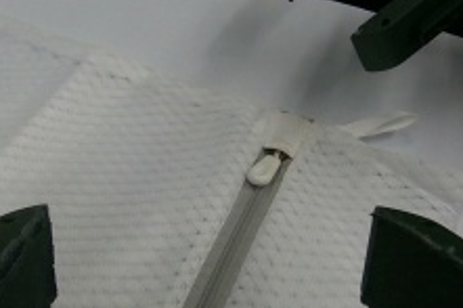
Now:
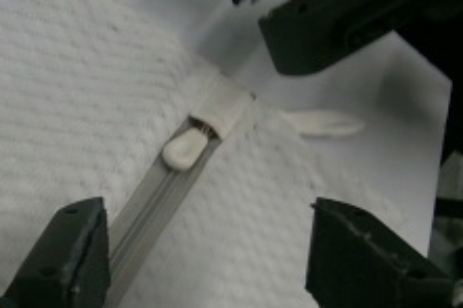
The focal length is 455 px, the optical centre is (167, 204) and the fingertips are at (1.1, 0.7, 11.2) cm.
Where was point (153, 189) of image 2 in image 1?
[245, 203]
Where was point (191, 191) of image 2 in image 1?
[275, 199]
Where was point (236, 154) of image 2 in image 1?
[306, 165]
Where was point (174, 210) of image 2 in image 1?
[264, 214]
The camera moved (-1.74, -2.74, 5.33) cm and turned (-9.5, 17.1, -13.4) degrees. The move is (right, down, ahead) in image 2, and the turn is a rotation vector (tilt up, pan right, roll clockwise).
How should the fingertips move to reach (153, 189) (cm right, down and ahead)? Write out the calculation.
Match in image 1: (245, 203)
Lens distortion: small
Without the rotation = (245, 203) rotated by (9.5, -17.1, 13.4) degrees = (116, 130)
Parallax in y = 130 - 189 = -59 px
Pixels from centre = 130 - 204 = -74 px
Depth = (focal length · move down - pixels from centre · move ahead) / parallax = (455 · (-2.74) - (-74) · 5.33) / (-59) = (-1246.7 - (-394.42)) / (-59) = -852.28 / (-59) = 14.4 cm
Right of the camera = (x - centre x) · depth / focal length = (153 - 167) · 14.4 / 455 = -0.4 cm
Down from the camera = (y - centre y) · depth / focal length = (189 - 204) · 14.4 / 455 = -0.5 cm
Offset = (right, down, depth) - fingertips = (-0.4, -0.5, 14.4) - (1.1, 0.7, 11.2) = (-1.5, -1.2, 3.2) cm
Would the fingertips close on that exact spot? no
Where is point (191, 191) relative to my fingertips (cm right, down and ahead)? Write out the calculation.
Match in image 1: (275, 199)
Lens distortion: small
Without the rotation = (275, 199) rotated by (9.5, -17.1, 13.4) degrees = (146, 133)
Parallax in y = 133 - 191 = -58 px
Pixels from centre = 133 - 204 = -71 px
Depth = (focal length · move down - pixels from centre · move ahead) / parallax = (455 · (-2.74) - (-71) · 5.33) / (-58) = (-1246.7 - (-378.43)) / (-58) = -868.27 / (-58) = 15.0 cm
Right of the camera = (x - centre x) · depth / focal length = (191 - 167) · 15.0 / 455 = 0.8 cm
Down from the camera = (y - centre y) · depth / focal length = (191 - 204) · 15.0 / 455 = -0.4 cm
Offset = (right, down, depth) - fingertips = (0.8, -0.4, 15.0) - (1.1, 0.7, 11.2) = (-0.3, -1.1, 3.8) cm
Would the fingertips close on that exact spot? no
